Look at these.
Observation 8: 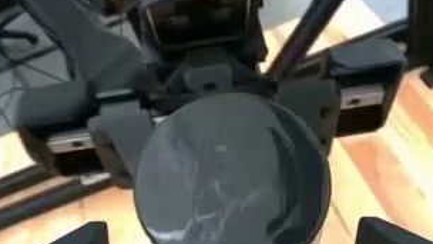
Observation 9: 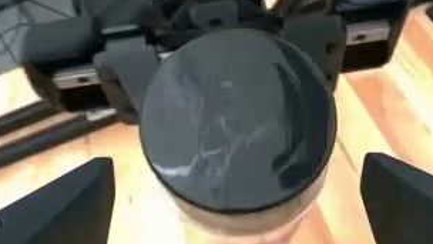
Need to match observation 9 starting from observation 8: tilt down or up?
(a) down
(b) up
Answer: a
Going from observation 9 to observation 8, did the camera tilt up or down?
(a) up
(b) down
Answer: a
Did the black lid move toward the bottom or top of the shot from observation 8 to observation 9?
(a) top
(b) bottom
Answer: a
